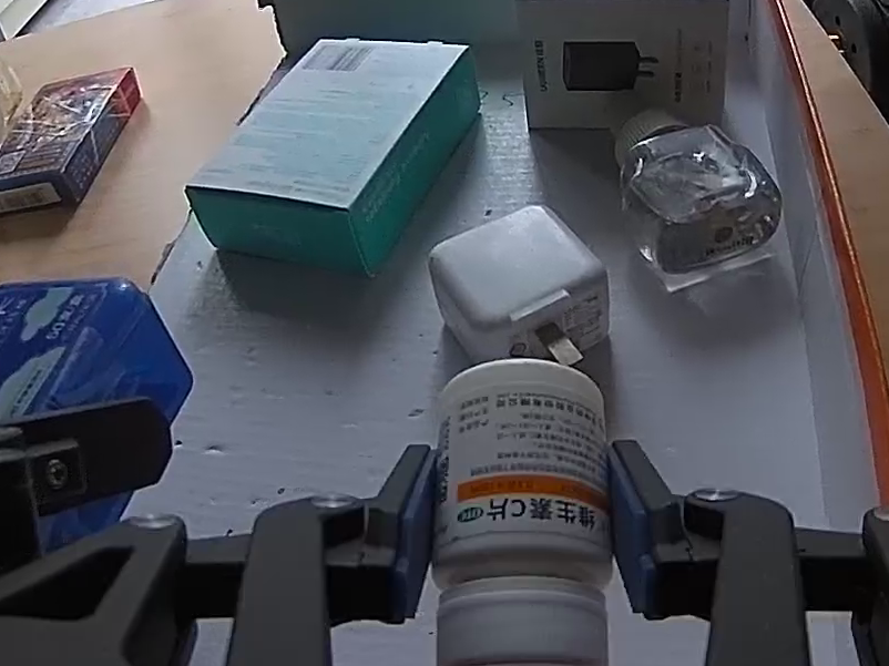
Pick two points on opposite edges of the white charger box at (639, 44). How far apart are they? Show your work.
Physical size ≈ 7.3 cm
Opposite edges: (521, 46), (726, 43)
Size in the image = √((726 − 521)² + (46 − 43)²) = 205 px
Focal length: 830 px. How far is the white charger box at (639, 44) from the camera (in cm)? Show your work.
Distance = focal length × physical size ÷ size in the image = 830 × 7.3 ÷ 205 = 29.6 cm
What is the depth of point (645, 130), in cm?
26.5
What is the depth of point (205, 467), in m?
0.22
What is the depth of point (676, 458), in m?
0.21
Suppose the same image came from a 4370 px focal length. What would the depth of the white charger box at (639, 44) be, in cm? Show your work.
Distance = focal length × physical size ÷ size in the image = 4370 × 7.3 ÷ 205 = 155.6 cm
